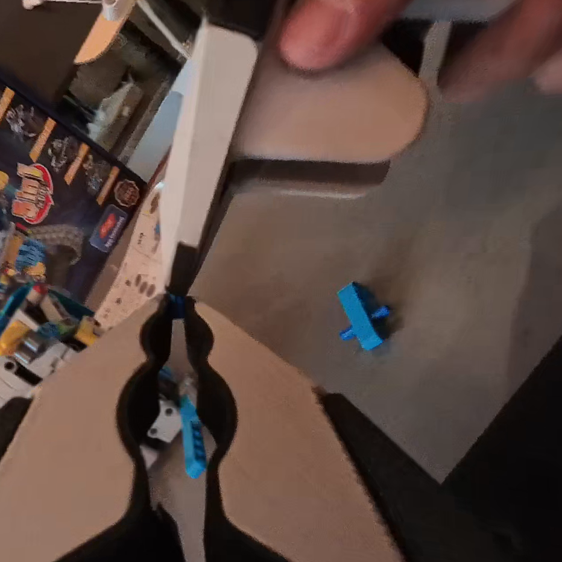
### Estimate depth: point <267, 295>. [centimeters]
It's about 29.8 cm away.

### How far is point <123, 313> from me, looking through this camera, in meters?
It's 0.444 m away.

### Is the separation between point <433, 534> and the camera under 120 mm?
yes

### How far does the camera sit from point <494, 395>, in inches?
6.9 in from the camera.

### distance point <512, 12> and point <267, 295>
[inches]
About 7.0 in apart.

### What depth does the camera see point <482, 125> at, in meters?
0.249 m.

